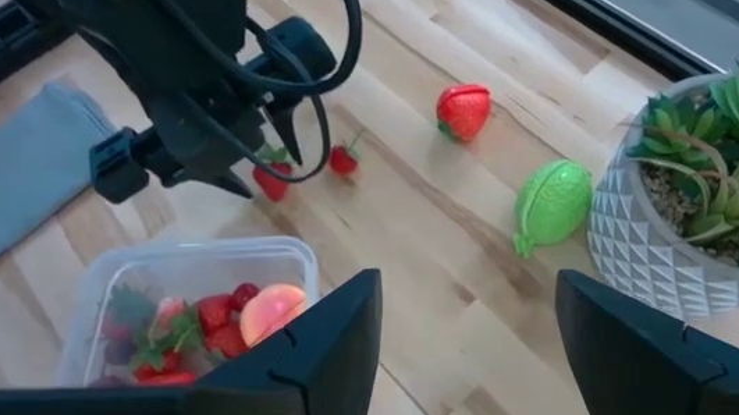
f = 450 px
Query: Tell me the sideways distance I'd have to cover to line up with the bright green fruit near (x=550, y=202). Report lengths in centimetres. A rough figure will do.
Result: right by 7
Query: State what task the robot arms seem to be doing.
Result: Sorting fruit into a container
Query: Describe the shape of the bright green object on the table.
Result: Rounded oval
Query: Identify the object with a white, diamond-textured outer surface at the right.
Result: It is a plant pot holding succulent-like plants.
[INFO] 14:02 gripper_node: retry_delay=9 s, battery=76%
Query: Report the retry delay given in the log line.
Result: 9 s
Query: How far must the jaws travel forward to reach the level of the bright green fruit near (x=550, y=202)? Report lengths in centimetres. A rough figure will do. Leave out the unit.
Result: 23
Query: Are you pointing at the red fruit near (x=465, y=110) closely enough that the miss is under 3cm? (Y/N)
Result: Y
